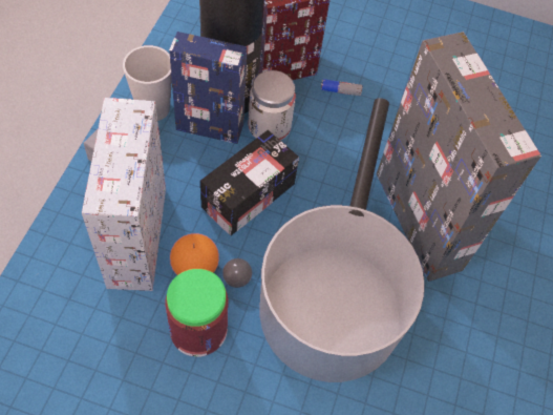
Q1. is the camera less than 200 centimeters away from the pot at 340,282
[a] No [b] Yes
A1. [b] Yes

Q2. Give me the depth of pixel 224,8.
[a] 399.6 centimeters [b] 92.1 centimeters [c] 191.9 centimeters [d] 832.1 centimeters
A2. [b] 92.1 centimeters

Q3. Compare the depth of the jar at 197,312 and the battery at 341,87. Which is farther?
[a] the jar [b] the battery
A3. [b] the battery

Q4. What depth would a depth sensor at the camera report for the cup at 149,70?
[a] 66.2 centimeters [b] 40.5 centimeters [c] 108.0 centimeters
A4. [c] 108.0 centimeters

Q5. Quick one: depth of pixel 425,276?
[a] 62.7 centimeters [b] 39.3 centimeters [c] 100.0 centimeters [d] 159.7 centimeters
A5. [c] 100.0 centimeters

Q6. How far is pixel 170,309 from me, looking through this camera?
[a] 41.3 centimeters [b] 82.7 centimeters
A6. [b] 82.7 centimeters

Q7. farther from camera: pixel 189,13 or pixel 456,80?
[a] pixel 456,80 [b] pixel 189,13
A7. [b] pixel 189,13

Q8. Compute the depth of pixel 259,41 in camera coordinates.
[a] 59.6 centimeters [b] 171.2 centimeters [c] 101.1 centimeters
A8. [c] 101.1 centimeters

